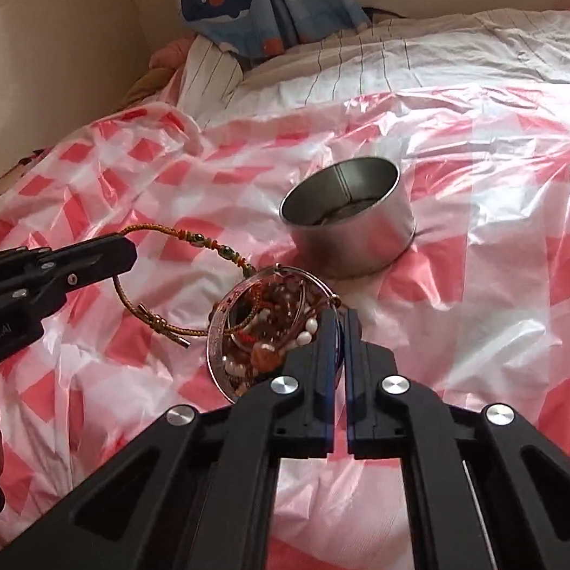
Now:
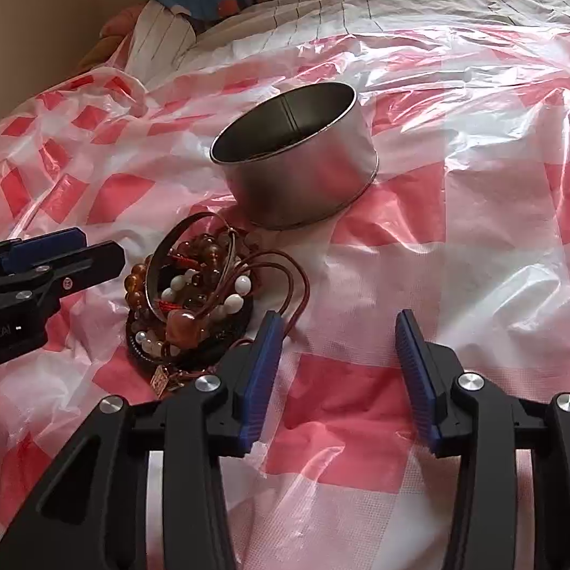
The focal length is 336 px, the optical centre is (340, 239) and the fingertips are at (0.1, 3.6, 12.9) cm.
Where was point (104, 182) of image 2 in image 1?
[175, 222]
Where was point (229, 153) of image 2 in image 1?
[297, 215]
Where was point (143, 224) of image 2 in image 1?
[218, 266]
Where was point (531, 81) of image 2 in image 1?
[546, 154]
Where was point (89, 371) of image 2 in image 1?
[173, 385]
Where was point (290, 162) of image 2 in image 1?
[349, 231]
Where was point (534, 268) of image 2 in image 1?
[526, 322]
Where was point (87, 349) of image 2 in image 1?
[169, 367]
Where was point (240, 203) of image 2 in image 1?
[302, 255]
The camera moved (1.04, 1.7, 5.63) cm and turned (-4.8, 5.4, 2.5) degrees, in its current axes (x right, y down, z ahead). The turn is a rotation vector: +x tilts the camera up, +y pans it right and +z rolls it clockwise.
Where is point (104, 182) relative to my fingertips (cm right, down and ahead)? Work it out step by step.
Same point in image 1: (175, 222)
Lens distortion: too large to triangulate
Depth by eye ≈ 24.6 cm
Right of the camera ≈ -21.4 cm
Down from the camera ≈ -5.2 cm
From the fingertips = (right, down, depth) - fingertips = (-21.4, -5.2, 24.6) - (0.1, 3.6, 12.9) = (-21.5, -8.8, 11.7) cm
If I closed now, would that point be between the fingertips? no
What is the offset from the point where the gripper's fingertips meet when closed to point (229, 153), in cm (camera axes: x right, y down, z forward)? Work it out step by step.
Same point in image 1: (297, 215)
Lens distortion: too large to triangulate
Depth by eye ≈ 21.2 cm
Right of the camera ≈ -7.4 cm
Down from the camera ≈ -5.8 cm
From the fingertips = (right, down, depth) - fingertips = (-7.4, -5.8, 21.2) - (0.1, 3.6, 12.9) = (-7.5, -9.4, 8.3) cm
If I closed now, would that point be between the fingertips? no
